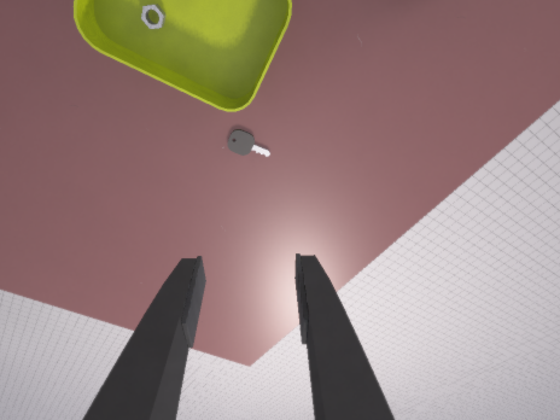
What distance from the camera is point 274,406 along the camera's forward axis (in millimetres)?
2369

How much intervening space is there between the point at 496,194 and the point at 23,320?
7.593ft

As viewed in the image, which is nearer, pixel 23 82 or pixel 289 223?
pixel 23 82

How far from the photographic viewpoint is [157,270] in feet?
1.487

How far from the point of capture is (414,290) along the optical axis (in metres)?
1.623

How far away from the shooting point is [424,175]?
1.218 ft

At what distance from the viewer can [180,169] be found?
35.9cm

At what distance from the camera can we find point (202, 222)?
15.90 inches

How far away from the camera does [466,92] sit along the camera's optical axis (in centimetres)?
31.7

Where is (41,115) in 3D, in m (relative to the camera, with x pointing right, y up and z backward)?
(-0.233, 0.093, -0.319)

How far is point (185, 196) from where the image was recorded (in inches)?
14.95

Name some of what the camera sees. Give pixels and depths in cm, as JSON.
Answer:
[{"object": "key", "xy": [244, 144], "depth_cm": 33.9}, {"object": "tray", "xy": [194, 34], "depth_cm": 27.8}, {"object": "nut", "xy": [149, 21], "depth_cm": 26.7}]

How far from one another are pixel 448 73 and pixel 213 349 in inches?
21.08

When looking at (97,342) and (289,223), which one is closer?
(289,223)

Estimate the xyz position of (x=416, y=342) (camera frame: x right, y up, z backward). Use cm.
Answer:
(79.3, -76.7, -190.3)

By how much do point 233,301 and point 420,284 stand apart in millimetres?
1351

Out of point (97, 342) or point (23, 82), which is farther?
point (97, 342)

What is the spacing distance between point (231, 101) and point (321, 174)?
0.127 m
